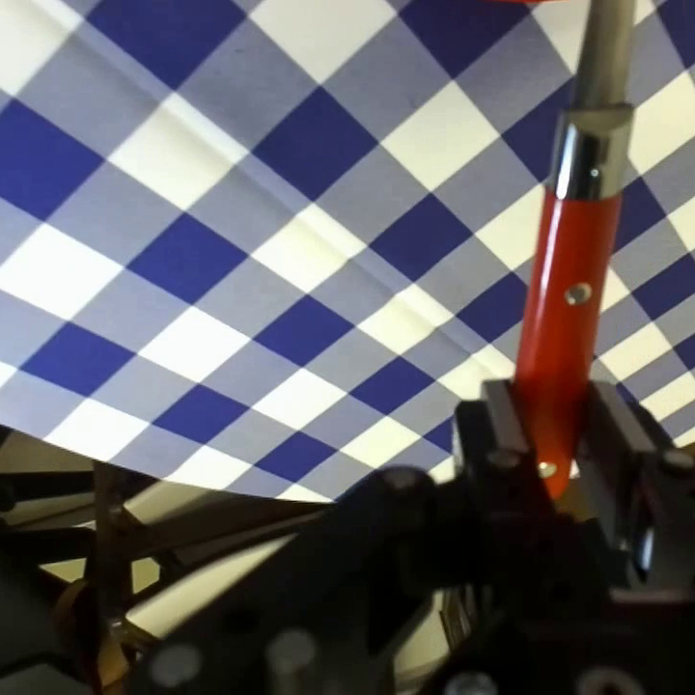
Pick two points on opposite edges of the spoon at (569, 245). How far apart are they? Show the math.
Physical size ≈ 1.5 cm
Edges: (537, 240), (612, 252)
Size in the image = √((612 − 537)² + (252 − 240)²) = 76 px
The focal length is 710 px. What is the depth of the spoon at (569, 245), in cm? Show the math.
Distance = focal length × physical size / size in the image = 710 × 1.5 / 76 = 14.0 cm
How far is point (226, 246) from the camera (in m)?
0.354
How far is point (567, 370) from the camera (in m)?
0.150
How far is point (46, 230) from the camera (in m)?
0.321
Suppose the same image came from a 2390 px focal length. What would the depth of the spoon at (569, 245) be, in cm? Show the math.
Distance = focal length × physical size / size in the image = 2390 × 1.5 / 76 = 47.2 cm
